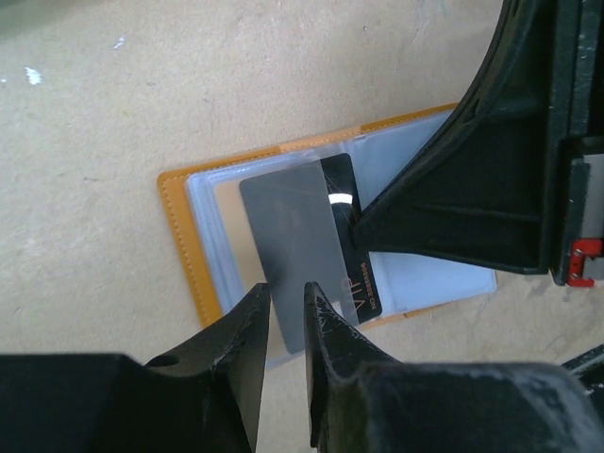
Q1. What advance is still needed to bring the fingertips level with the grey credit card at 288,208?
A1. Moving straight along its axis, the tool tip reaches the level of the grey credit card at 288,208 after 43 mm.

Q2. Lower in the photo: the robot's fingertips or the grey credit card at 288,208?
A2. In the photo, the robot's fingertips appear lower than the grey credit card at 288,208.

